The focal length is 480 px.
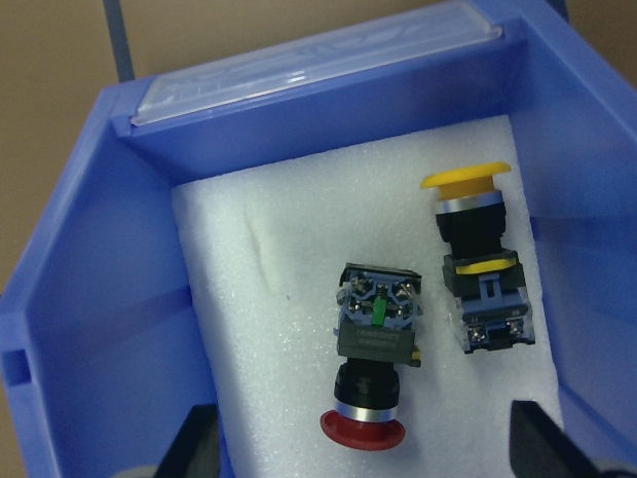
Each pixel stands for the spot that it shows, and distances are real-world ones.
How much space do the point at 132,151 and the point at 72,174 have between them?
3.7cm

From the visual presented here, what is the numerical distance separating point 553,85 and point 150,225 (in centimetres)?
17.8

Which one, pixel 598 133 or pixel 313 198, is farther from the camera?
pixel 313 198

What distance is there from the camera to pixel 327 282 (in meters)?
0.239

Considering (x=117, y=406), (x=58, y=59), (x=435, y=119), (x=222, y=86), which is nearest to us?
(x=117, y=406)

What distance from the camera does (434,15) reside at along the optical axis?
20.1 cm

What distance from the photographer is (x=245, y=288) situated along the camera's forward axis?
9.59 inches

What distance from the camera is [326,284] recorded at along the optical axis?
0.239 meters

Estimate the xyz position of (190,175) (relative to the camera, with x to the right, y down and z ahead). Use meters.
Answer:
(-0.065, -0.032, 0.242)

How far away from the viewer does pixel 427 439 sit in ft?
0.772

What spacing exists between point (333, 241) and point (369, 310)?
0.045 metres

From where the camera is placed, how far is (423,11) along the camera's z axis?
207mm

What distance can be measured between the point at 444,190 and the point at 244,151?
96mm

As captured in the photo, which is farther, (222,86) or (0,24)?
(0,24)

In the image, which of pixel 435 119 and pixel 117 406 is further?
pixel 435 119

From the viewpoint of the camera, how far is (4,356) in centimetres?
14.0

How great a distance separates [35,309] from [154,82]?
12.1 centimetres

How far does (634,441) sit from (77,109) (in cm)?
31.3

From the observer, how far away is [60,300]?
6.10 inches

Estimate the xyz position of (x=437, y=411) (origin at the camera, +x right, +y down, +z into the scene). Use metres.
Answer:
(0.059, 0.085, 0.234)

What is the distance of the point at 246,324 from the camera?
24.4 centimetres

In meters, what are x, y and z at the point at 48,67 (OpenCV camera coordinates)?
(-0.158, -0.100, 0.280)

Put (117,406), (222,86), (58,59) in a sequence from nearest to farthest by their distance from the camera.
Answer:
(117,406), (222,86), (58,59)
